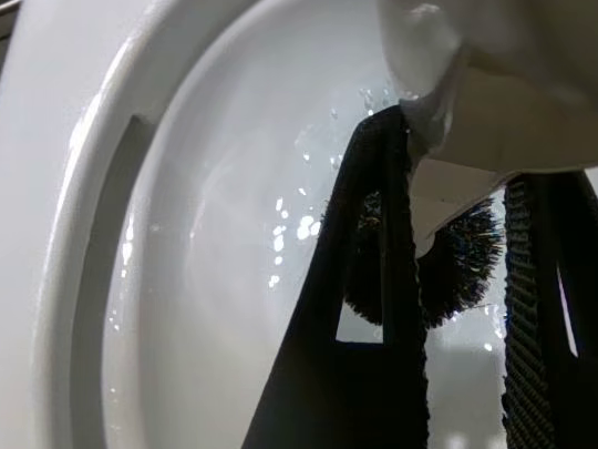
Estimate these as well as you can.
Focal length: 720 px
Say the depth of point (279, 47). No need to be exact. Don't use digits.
Three hundred eighty-seven millimetres
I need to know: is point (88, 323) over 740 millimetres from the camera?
No
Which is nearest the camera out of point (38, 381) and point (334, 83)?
Point (38, 381)
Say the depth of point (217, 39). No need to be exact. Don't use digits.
Three hundred sixty-one millimetres
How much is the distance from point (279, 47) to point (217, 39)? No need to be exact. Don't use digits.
Forty millimetres
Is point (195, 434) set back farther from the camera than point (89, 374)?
Yes
